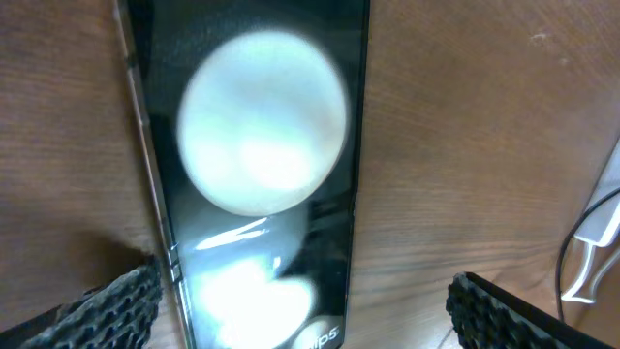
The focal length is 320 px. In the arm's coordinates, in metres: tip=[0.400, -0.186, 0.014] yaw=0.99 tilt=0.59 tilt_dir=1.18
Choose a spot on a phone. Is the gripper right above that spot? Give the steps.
Phone: at (259, 267)
Going straight down, the gripper lands at: (272, 250)
Error right in the picture ≈ -0.006 m
Error up in the picture ≈ -0.006 m
Picture right, in the arm's axes = (cos(yaw), sin(yaw)) = (cos(0.99), sin(0.99)) = (0.549, 0.836)
Picture up, in the arm's axes = (-sin(yaw), cos(yaw)) = (-0.836, 0.549)
Move = error right × picture right + error up × picture up = -0.006 × (0.549, 0.836) + (-0.006) × (-0.836, 0.549) = (0.002, -0.008) m
Goal = tip + move = (0.400, -0.186) + (0.002, -0.008) = (0.402, -0.194) m
Distance to move = √(0.002² + (-0.008)²) = 0.008 m
Lined up (within 0.02 m)? 0.008 < 0.02, so yes
